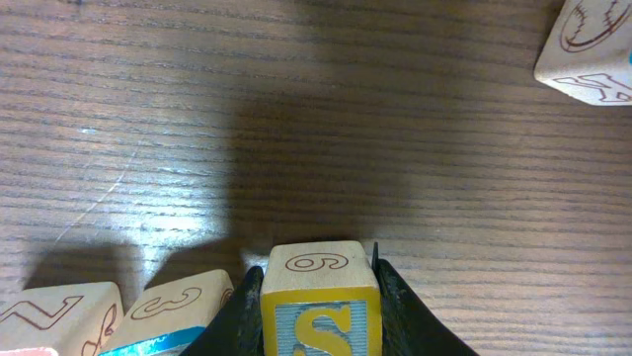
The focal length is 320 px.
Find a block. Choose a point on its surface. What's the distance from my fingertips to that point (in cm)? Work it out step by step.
Where the fingertips would meet: at (312, 294), depth ≈ 9.5 cm
Block: at (321, 310), depth ≈ 7.9 cm
Forward = object depth − fingertip depth = 7.9 − 9.5 = -1.6 cm
Right of the fingertips ≈ 0.2 cm
Down from the fingertips ≈ -0.2 cm
Straight-line distance = √(forward² + right² + down²) = √((-1.6)² + 0.2² + (-0.2)²) = 1.6 cm
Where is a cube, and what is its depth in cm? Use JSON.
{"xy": [60, 320], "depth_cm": 8.5}
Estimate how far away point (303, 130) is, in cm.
10.1
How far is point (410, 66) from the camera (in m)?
0.101
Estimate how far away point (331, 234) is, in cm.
10.9
